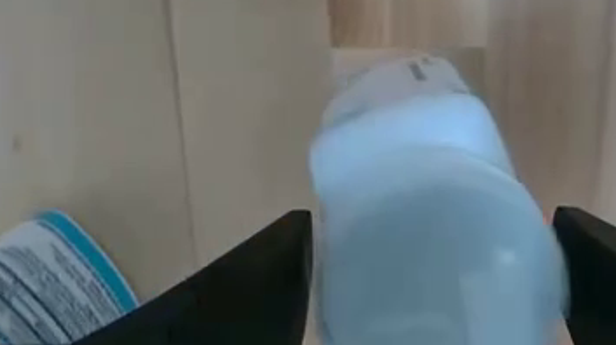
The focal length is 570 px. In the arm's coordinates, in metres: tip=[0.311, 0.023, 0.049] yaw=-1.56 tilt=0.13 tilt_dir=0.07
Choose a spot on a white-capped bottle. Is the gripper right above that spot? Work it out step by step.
White-capped bottle: at (426, 239)
Spot straight below the gripper: (434, 234)
Error right in the picture ≈ -0.004 m
Error up in the picture ≈ 0.008 m
Picture right, in the arm's axes = (cos(yaw), sin(yaw)) = (cos(-1.56), sin(-1.56)) = (0.011, -1.000)
Picture up, in the arm's axes = (-sin(yaw), cos(yaw)) = (1.000, 0.011)
Move = error right · picture right + error up · picture up = -0.004 · (0.011, -1.000) + 0.008 · (1.000, 0.011) = (0.008, 0.004) m
Goal = tip + move = (0.311, 0.023) + (0.008, 0.004) = (0.319, 0.027) m
Length of the move = √(0.008² + 0.004²) = 0.009 m
Lined up (within 0.02 m)? 0.009 < 0.02, so yes
